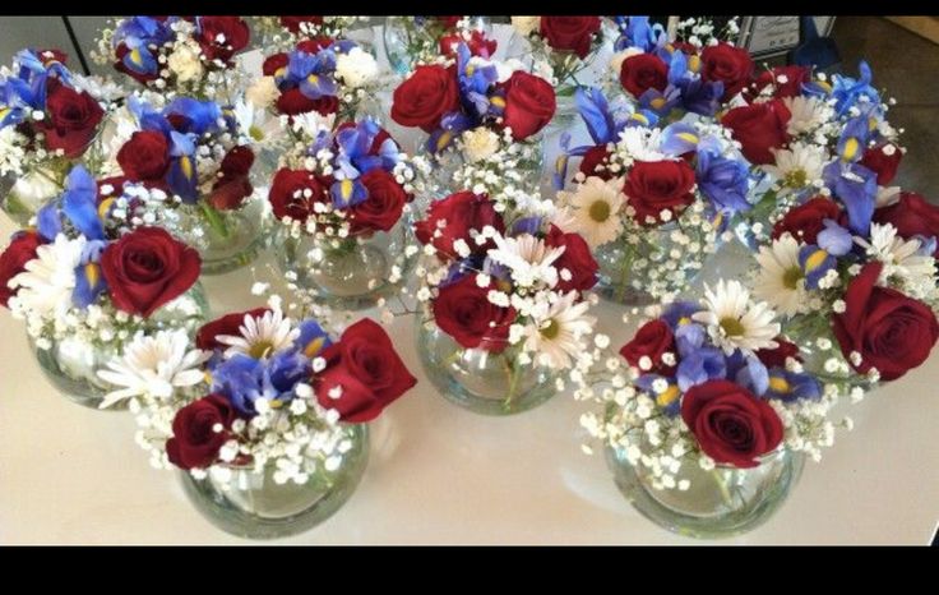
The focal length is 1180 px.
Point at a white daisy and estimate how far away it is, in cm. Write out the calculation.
Pixel: (153, 367)
Opposite edges: (101, 378), (209, 353)
Apparent span = sqrt((209 - 101)^2 + (378 - 353)^2) = 111 px
Actual span: about 7.2 cm
Depth = focal length * actual span / apparent span = 1180 * 7.2 / 111 = 76.5 cm
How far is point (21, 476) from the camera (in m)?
0.867
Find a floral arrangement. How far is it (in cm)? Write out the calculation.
Pixel: (258, 393)
Opposite edges: (110, 401), (416, 381)
Apparent span = sqrt((416 - 110)^2 + (401 - 381)^2) = 307 px
Actual span: about 19.5 cm
Depth = focal length * actual span / apparent span = 1180 * 19.5 / 307 = 75.0 cm
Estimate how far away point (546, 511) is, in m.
0.855
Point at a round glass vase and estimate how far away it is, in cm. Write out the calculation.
Pixel: (708, 494)
Opposite edges: (624, 494), (792, 487)
Apparent span = sqrt((792 - 624)^2 + (494 - 487)^2) = 168 px
Actual span: about 11.9 cm
Depth = focal length * actual span / apparent span = 1180 * 11.9 / 168 = 83.6 cm
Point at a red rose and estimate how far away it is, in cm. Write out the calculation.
Pixel: (883, 327)
Opposite edges: (847, 286), (919, 364)
Apparent span = sqrt((919 - 847)^2 + (364 - 286)^2) = 106 px
Actual span: about 7.0 cm
Depth = focal length * actual span / apparent span = 1180 * 7.0 / 106 = 77.9 cm
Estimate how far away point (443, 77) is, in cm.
93.7
